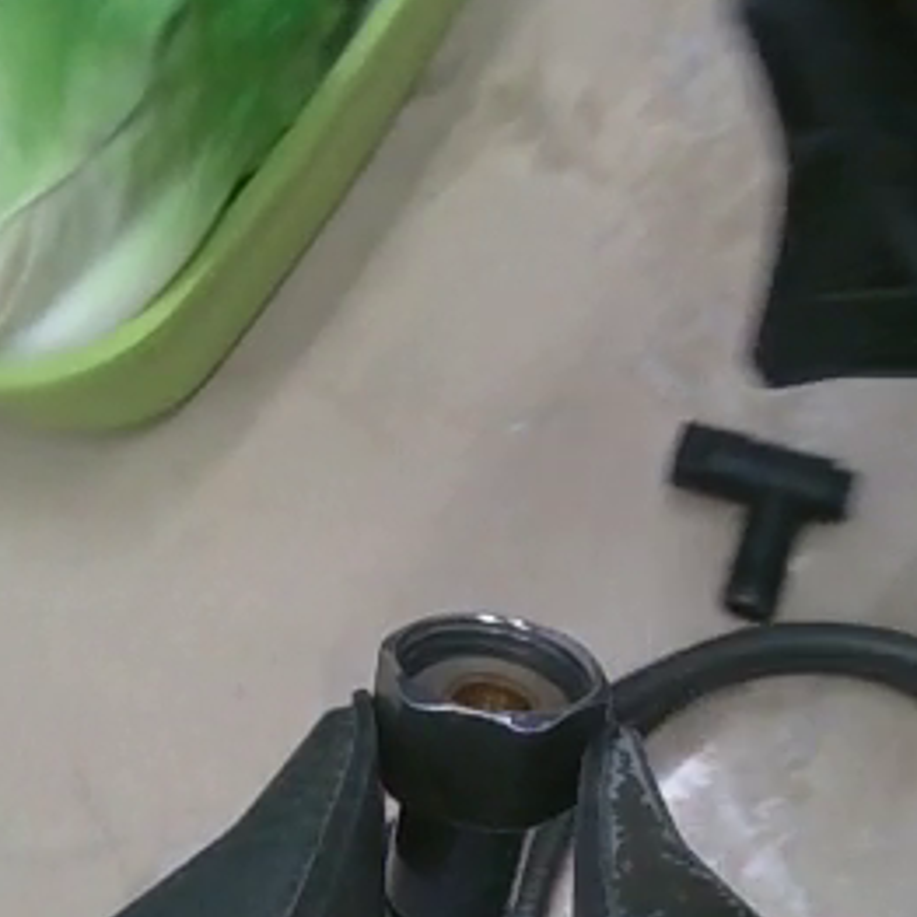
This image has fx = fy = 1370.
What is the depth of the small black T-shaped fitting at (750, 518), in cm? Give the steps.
Actual size ≈ 5.9 cm
Endpoints: (725, 605), (771, 447)
Size in the image = √((771 - 725)² + (605 - 447)²) = 165 px
Distance from the camera = focal length · actual size / size in the image = 1370 · 5.9 / 165 = 49.0 cm
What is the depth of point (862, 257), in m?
0.317
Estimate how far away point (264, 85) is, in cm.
44.0
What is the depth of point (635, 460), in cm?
50.2
